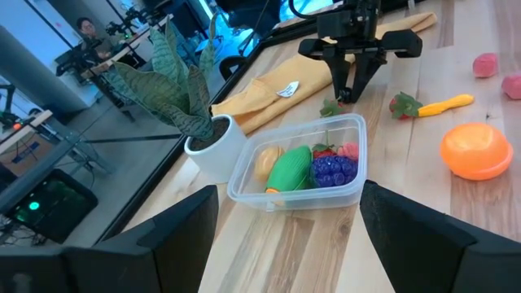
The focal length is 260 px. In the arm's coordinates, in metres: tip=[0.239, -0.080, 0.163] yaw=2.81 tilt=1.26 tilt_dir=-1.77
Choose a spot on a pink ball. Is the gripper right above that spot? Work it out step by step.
Pink ball: pixel (485, 62)
Where the gripper would land: below the image
Gap right in the image ≈ 0.234 m
Gap up in the image ≈ 0.256 m
Image right, in the arm's axes = (cos(yaw), sin(yaw)) = (cos(2.81), sin(2.81)) = (-0.946, 0.326)
Image up, in the arm's axes = (-sin(yaw), cos(yaw)) = (-0.326, -0.946)
Move = gap right × image right + gap up × image up = 0.234 × (-0.946, 0.326) + 0.256 × (-0.326, -0.946) = (-0.305, -0.166) m
Goal = tip + move = (0.239, -0.080) + (-0.305, -0.166) = (-0.066, -0.246) m
Length of the move = √((-0.305)² + (-0.166)²) = 0.347 m
Lined up (within 0.02 m)? 0.347 ≥ 0.02, so no
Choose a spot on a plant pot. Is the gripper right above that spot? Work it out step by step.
Plant pot: pixel (216, 158)
Where the gripper would land: below the image
Gap right in the image ≈ -0.151 m
Gap up in the image ≈ 0.236 m
Image right, in the arm's axes = (cos(yaw), sin(yaw)) = (cos(2.81), sin(2.81)) = (-0.946, 0.326)
Image up, in the arm's axes = (-sin(yaw), cos(yaw)) = (-0.326, -0.946)
Move = gap right × image right + gap up × image up = -0.151 × (-0.946, 0.326) + 0.236 × (-0.326, -0.946) = (0.066, -0.272) m
Goal = tip + move = (0.239, -0.080) + (0.066, -0.272) = (0.305, -0.352) m
Length of the move = √(0.066² + (-0.272)²) = 0.280 m
Lined up (within 0.02 m)? 0.280 ≥ 0.02, so no
